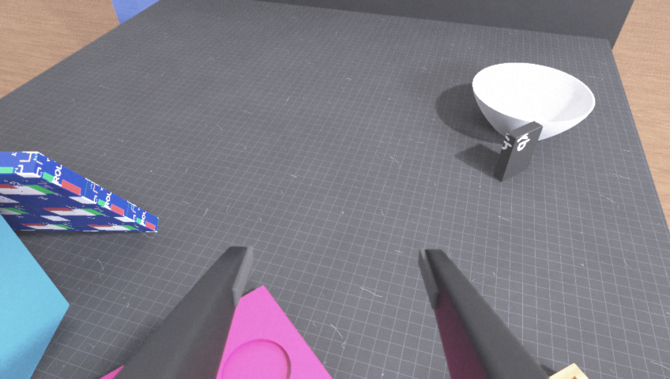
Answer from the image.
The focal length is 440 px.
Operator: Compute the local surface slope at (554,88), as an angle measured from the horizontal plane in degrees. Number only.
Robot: 58
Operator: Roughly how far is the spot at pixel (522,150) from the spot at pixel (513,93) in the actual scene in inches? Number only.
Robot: 5.3
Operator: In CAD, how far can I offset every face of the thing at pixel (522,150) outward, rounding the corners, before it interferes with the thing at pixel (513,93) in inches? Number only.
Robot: 0.4
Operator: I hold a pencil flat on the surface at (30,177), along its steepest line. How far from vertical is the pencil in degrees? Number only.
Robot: 29
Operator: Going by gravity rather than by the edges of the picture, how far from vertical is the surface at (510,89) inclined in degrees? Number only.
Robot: 37
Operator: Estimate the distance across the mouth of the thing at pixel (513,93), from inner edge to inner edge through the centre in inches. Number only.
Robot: 4.7
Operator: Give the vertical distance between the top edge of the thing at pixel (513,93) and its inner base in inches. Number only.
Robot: 1.7
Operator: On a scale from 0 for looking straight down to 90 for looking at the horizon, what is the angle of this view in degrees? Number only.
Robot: 47
